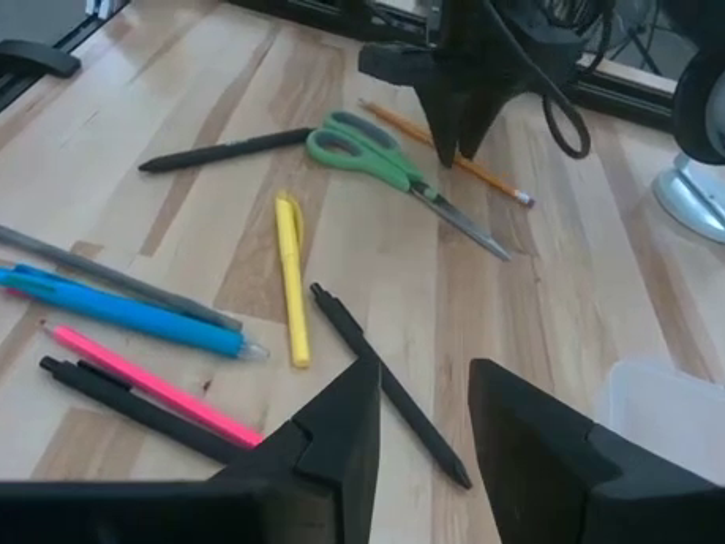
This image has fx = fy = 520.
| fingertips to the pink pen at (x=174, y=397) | 10.9 cm left, 8.1 cm down, 11.7 cm forward. |
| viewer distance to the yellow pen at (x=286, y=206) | 35.0 cm. |
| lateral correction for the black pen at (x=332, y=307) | Left. |
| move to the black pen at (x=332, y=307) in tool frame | 3.8 cm left, 6.2 cm down, 18.7 cm forward. |
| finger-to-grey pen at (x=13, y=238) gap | 28.1 cm. |
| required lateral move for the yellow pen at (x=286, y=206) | Left. |
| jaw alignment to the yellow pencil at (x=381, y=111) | 0.8 cm left, 4.2 cm up. |
